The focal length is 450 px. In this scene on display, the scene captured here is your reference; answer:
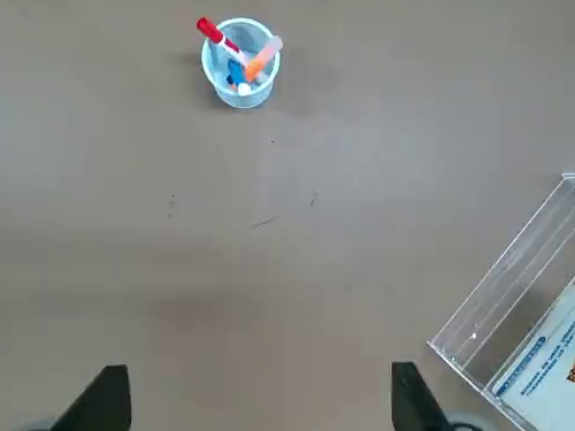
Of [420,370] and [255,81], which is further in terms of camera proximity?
[420,370]

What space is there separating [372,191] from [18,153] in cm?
48.8

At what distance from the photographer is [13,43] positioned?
1.954 ft

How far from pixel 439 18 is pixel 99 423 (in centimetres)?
64.6

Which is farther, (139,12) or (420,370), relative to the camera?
(420,370)

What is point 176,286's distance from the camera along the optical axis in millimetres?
621

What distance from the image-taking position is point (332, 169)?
0.62 meters

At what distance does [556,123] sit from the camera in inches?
24.54

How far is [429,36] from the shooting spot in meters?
0.61

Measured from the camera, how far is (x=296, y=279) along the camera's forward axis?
62.6 cm

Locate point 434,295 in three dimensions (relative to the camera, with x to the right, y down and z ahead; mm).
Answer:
(208, 114, 633)

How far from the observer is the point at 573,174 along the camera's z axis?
62.6 cm

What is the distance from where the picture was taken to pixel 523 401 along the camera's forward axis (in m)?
0.51

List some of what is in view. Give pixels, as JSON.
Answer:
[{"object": "clear rack", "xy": [518, 312]}, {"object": "pen cup", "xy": [242, 76]}]

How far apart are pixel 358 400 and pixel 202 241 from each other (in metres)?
0.32

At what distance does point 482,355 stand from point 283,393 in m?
0.29

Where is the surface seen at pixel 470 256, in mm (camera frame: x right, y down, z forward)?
(261, 59, 631)
